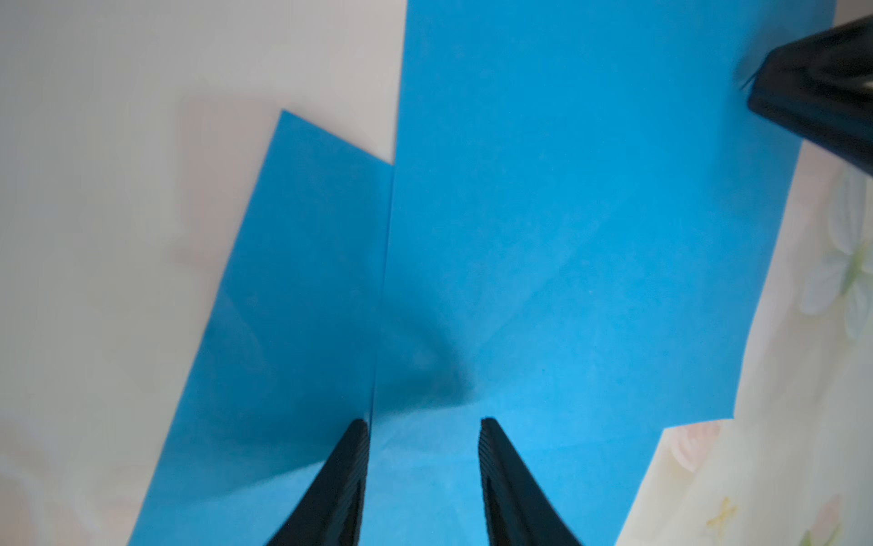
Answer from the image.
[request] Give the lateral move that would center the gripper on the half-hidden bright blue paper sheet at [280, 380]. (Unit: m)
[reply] 0.041 m left
